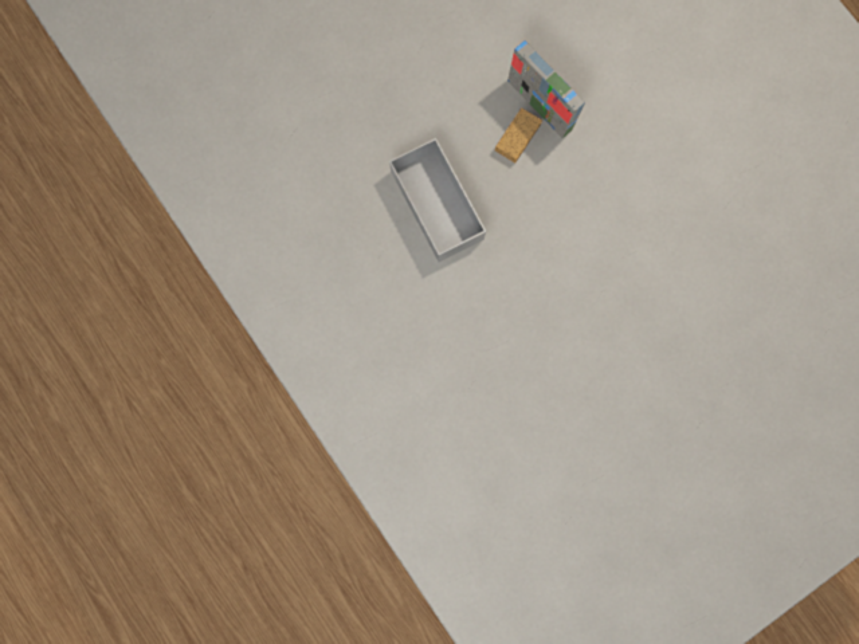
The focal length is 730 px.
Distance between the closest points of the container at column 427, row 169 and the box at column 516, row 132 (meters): 0.062 m
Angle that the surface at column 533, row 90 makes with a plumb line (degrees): 0°
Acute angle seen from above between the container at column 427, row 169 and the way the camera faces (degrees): 26°
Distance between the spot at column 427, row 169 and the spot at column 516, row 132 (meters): 0.114 m
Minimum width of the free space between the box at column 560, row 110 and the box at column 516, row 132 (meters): 0.008 m
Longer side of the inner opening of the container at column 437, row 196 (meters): 0.122 m
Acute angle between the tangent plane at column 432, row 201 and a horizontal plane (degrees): 0°
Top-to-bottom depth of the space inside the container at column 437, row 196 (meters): 0.034 m
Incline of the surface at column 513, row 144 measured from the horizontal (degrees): 0°
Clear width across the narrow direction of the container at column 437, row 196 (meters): 0.057 m
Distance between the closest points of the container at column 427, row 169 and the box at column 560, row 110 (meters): 0.123 m
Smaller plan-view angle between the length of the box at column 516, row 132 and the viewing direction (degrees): 35°
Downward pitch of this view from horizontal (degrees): 82°
